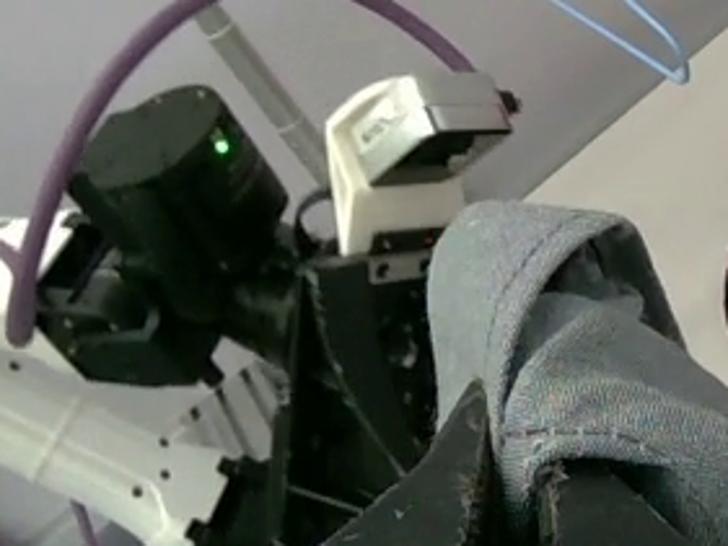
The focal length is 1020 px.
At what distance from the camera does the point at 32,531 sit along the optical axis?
3.318ft

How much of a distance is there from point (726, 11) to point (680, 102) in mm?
186

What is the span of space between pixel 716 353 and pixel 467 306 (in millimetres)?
623

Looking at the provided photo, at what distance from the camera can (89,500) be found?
66.3 centimetres

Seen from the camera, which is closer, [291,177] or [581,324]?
[581,324]

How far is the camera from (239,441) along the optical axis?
95.3 cm

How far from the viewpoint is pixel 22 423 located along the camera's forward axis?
643 millimetres

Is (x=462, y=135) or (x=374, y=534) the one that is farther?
(x=462, y=135)

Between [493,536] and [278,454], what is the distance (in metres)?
0.26

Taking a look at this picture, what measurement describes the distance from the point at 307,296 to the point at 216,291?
98 millimetres

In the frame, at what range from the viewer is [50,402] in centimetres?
65.3

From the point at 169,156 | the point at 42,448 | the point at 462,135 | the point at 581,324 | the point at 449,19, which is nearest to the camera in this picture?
the point at 581,324

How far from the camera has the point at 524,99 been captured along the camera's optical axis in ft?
3.28

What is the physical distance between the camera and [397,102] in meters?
0.34

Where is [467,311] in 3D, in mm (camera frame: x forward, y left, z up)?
(140, -15, -5)

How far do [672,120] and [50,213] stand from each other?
63.5 cm

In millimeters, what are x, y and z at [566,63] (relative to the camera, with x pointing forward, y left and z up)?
(995, -202, 210)

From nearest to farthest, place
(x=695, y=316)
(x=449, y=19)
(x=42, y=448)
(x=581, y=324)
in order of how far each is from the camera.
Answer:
(x=581, y=324), (x=42, y=448), (x=695, y=316), (x=449, y=19)

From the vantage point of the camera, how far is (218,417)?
99.4 cm

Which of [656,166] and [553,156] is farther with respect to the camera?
[553,156]

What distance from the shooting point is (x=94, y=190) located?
39.1 centimetres

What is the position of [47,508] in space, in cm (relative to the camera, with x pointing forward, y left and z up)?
(100.6, 28.7, -21.8)

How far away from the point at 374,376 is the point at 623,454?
0.21 m
